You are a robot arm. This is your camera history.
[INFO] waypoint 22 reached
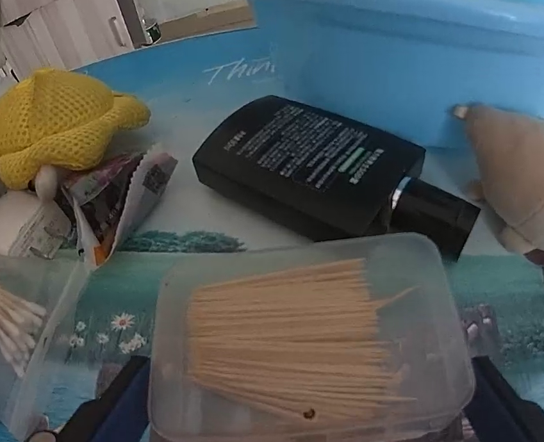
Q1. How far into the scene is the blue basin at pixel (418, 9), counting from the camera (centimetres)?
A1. 9.3 centimetres

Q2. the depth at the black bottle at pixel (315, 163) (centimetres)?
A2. 15.5 centimetres

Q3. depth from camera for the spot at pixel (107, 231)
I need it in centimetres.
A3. 16.2 centimetres

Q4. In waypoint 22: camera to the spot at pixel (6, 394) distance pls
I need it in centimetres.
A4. 13.3 centimetres

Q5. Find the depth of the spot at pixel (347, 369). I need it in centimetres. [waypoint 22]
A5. 9.8 centimetres

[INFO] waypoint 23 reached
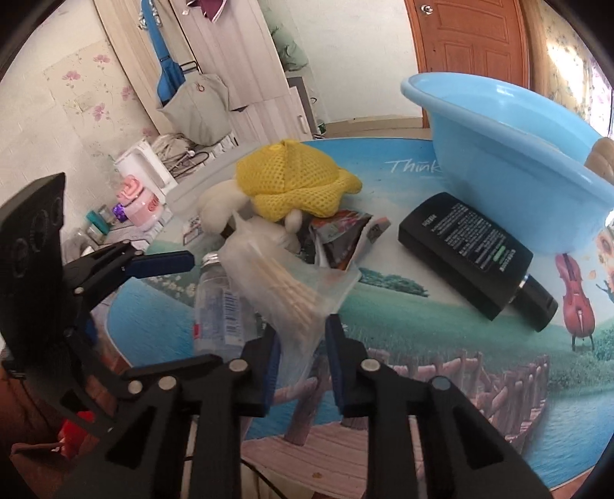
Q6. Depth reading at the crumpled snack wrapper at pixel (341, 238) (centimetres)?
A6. 14.3 centimetres

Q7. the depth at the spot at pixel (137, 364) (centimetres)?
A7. 15.5 centimetres

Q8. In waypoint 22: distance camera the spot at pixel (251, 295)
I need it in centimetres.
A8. 11.8 centimetres

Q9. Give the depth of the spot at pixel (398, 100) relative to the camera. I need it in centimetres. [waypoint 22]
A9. 15.3 centimetres

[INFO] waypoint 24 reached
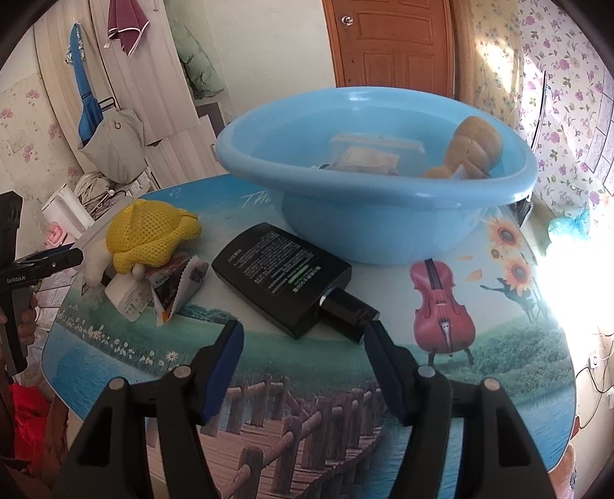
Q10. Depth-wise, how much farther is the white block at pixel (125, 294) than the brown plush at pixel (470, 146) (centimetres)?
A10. 2.6 centimetres

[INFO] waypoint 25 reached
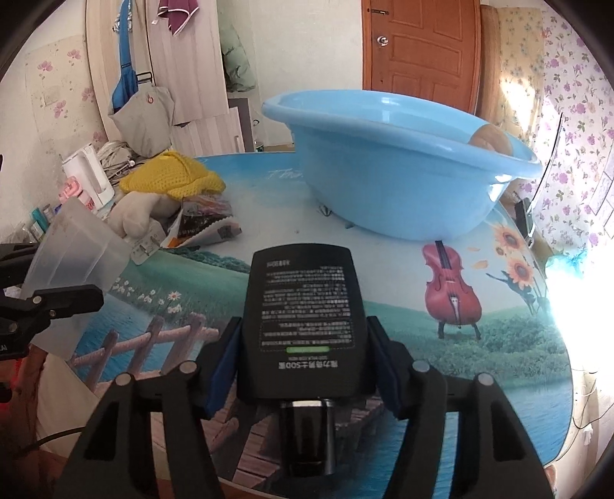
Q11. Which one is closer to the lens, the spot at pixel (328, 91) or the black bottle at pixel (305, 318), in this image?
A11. The black bottle at pixel (305, 318)

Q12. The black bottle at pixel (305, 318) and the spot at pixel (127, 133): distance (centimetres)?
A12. 103.9 centimetres

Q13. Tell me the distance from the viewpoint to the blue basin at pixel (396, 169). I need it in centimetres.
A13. 11.5 centimetres

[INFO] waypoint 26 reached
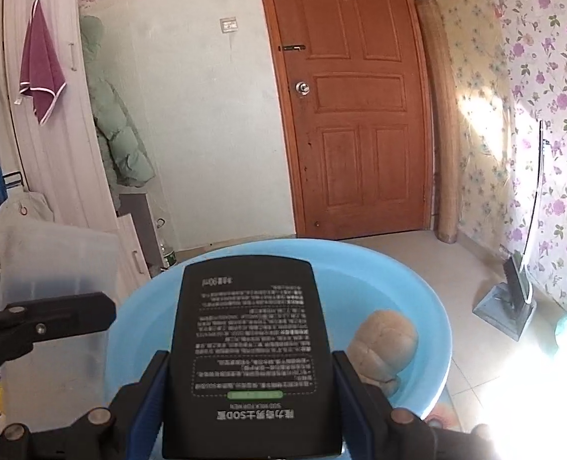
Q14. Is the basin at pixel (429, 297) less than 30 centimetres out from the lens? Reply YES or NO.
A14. YES

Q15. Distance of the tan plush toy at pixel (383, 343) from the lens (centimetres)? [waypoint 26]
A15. 17.1 centimetres

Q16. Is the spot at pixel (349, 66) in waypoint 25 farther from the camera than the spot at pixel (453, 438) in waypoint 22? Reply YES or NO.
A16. YES

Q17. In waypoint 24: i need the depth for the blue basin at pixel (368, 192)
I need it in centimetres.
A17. 8.3 centimetres

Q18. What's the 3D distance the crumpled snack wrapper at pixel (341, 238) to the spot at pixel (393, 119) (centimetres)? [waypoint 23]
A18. 160.8 centimetres

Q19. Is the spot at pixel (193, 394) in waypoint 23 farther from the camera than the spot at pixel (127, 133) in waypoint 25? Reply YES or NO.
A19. NO

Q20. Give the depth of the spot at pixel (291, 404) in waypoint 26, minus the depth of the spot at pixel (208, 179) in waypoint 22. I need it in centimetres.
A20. -8.8 centimetres

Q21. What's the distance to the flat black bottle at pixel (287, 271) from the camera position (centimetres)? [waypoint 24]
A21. 15.3 centimetres

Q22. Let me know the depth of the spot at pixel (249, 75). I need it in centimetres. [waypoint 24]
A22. 118.0 centimetres

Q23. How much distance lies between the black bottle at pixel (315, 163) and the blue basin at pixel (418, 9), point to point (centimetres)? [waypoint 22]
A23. 7.5 centimetres

